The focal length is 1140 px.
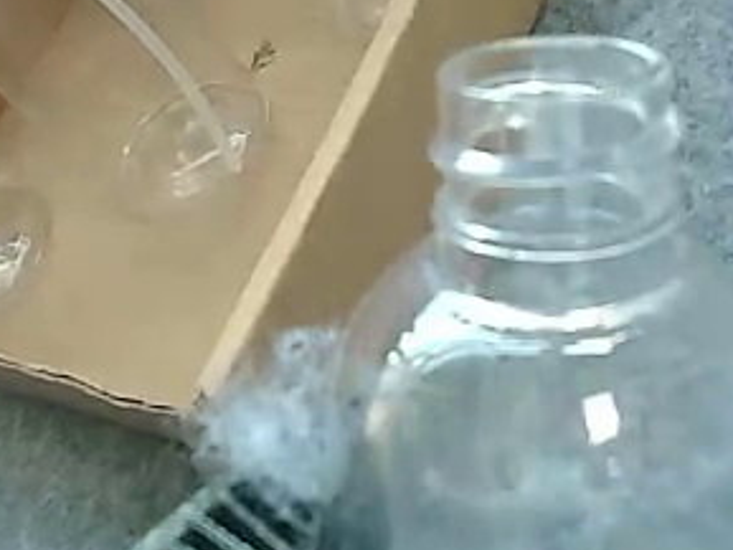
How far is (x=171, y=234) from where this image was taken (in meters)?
0.254

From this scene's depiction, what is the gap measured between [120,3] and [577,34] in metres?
0.090

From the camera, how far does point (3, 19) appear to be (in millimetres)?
219

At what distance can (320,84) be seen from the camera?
10.07 inches

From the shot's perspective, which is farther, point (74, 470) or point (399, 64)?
point (74, 470)

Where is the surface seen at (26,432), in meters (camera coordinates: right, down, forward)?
(-0.071, 0.033, 0.248)

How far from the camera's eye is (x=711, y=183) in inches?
7.76

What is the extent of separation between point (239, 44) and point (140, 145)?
34 millimetres

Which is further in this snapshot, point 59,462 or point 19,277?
point 19,277

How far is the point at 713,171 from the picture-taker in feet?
0.650

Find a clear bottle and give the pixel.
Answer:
[556, 272]

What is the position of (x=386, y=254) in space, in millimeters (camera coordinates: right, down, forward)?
(4, -4, 204)

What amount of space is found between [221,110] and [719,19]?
113 mm

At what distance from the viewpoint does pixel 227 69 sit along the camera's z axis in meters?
0.271

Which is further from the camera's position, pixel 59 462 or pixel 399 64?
pixel 59 462

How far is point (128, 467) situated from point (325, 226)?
7.4 centimetres

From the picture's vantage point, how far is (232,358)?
0.173 m

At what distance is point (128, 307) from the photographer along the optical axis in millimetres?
250
